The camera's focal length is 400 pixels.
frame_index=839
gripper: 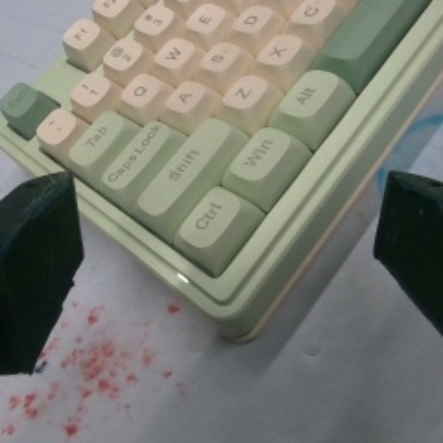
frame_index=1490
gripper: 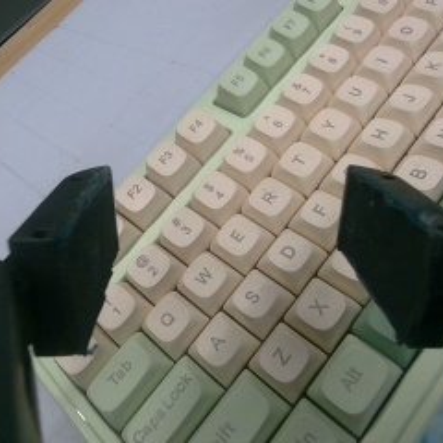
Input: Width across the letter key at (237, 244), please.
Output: 1.7 centimetres.
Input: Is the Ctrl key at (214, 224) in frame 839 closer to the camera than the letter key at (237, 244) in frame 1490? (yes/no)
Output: Yes.
